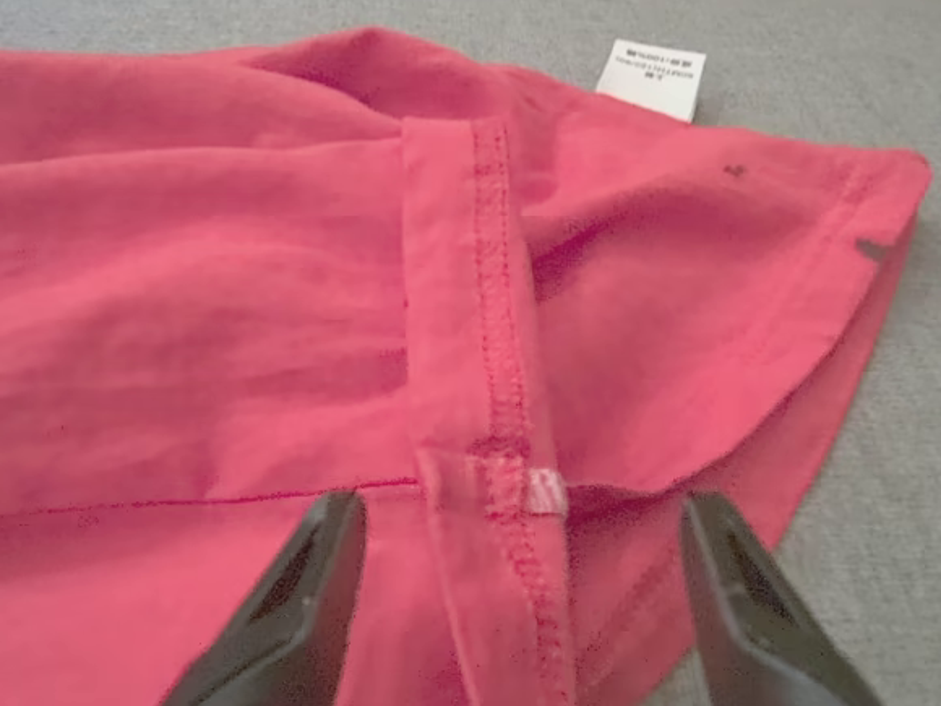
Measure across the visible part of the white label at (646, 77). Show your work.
True size: about 2.6 cm
Edge pixels: (603, 68), (699, 88)
Size in the image = sqrt((699 - 603)^2 + (88 - 68)^2) = 98 px
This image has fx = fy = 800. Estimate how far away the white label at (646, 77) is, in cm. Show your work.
Distance from the camera = focal length * true size / size in the image = 800 * 2.6 / 98 = 21.2 cm
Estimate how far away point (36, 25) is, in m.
0.231
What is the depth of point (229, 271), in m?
0.134
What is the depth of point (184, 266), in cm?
13.3
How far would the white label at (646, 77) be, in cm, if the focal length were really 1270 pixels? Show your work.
Distance from the camera = focal length * true size / size in the image = 1270 * 2.6 / 98 = 33.7 cm
